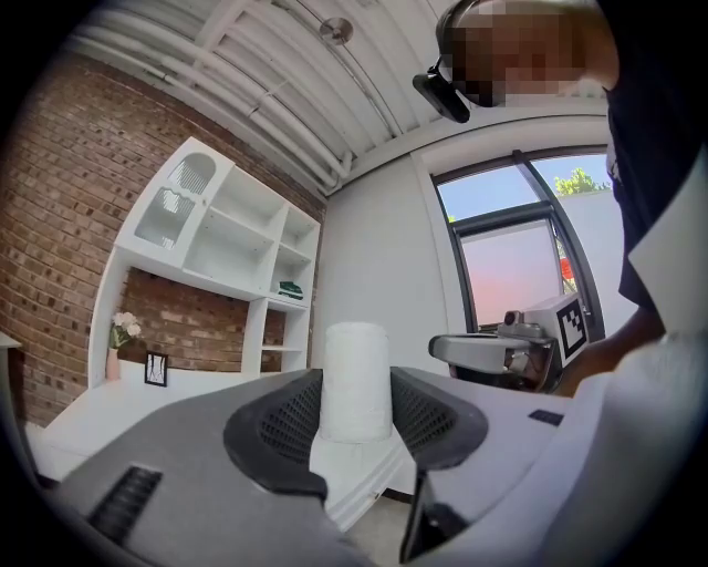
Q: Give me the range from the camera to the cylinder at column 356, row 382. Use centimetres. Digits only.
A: 9
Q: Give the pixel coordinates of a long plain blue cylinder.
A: long plain blue cylinder not found
